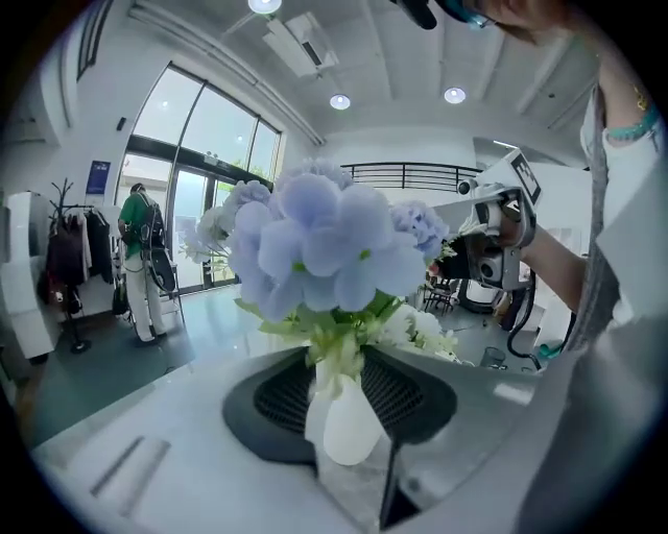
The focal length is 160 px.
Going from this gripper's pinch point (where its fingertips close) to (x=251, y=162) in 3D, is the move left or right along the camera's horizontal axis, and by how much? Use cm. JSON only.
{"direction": "left", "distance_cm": 205.3}

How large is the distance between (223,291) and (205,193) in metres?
1.987

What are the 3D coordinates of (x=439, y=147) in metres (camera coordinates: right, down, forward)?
(2.961, -3.495, 3.342)

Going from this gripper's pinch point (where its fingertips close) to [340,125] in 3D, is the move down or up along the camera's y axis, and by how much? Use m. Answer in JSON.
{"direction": "up", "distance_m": 4.853}

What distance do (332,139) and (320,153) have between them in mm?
637

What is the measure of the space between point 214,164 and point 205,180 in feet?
1.297

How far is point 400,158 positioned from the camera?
3.761 metres

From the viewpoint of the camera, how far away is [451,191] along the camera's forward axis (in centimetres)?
342.0

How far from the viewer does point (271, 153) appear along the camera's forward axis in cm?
359.4

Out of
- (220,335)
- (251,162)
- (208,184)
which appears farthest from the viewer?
(251,162)

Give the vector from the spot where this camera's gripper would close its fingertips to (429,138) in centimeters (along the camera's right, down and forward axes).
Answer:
(270.6, -388.8, 327.9)

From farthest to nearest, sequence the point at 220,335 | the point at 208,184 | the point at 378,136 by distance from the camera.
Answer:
the point at 378,136, the point at 208,184, the point at 220,335

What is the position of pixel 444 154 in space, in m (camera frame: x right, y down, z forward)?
(3.044, -3.248, 3.344)

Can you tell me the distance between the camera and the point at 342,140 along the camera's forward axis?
4271mm

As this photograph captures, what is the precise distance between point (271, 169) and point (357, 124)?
123.12 inches

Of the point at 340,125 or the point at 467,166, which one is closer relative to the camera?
the point at 467,166

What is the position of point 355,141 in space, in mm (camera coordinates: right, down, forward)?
(611, -4058, 4149)

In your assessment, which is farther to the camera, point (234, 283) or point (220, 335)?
point (234, 283)

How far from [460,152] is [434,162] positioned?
927mm

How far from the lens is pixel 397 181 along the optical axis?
3.886m

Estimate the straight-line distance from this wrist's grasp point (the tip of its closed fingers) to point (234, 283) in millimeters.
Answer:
3997

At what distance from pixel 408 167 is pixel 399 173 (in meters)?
0.335

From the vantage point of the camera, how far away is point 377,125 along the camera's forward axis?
3819 mm

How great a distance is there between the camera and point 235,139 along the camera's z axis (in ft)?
8.352

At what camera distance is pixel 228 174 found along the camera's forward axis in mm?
2656

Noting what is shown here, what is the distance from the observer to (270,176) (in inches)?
148.19

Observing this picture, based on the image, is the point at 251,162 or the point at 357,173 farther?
the point at 357,173
